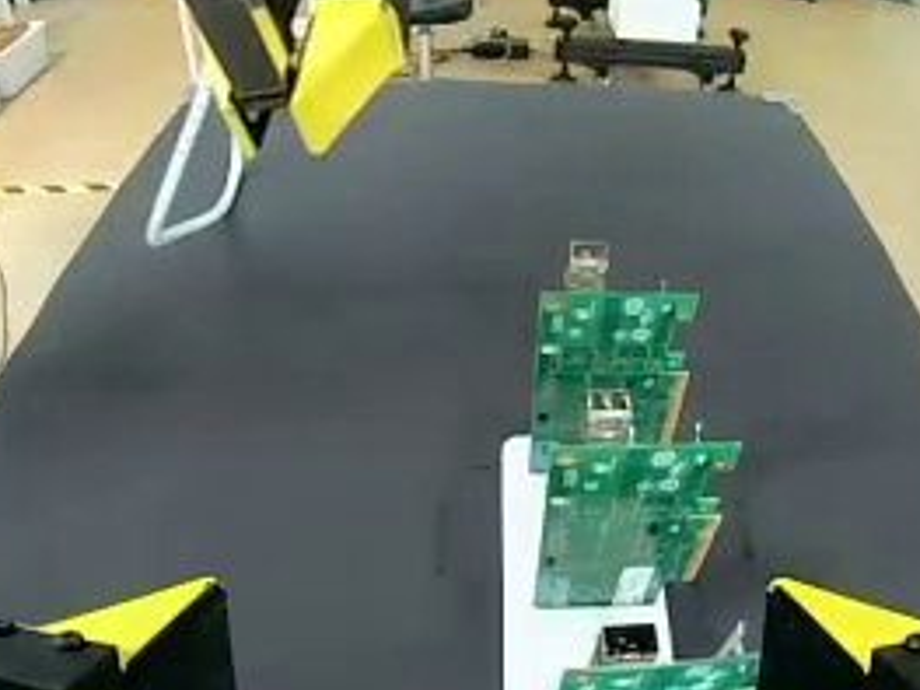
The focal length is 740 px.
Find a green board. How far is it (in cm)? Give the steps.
Position in the image: (627, 530)
Endpoints: (543, 527), (718, 527)
Span in pixels = 718 - 543 = 175 px
Actual span: about 6.7 cm
Distance from the camera = focal length * actual span / span in pixels = 740 * 6.7 / 175 = 28.3 cm
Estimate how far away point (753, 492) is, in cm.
40.3
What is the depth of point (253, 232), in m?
0.563
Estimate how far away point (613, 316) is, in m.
0.300
